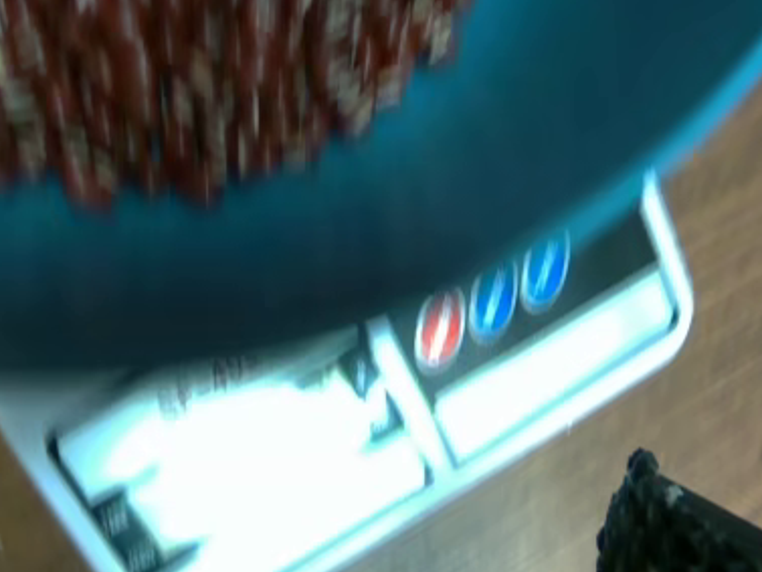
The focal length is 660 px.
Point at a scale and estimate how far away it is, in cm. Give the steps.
Location: (231, 469)
Edges: (57, 517), (689, 329)
Span in the image = sqrt((689 - 57)^2 + (517 - 329)^2) = 659 px
Real span: about 15.5 cm
Depth = focal length * real span / span in the image = 660 * 15.5 / 659 = 15.5 cm
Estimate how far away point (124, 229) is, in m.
0.103
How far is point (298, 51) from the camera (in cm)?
10.8
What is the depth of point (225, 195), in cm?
11.1
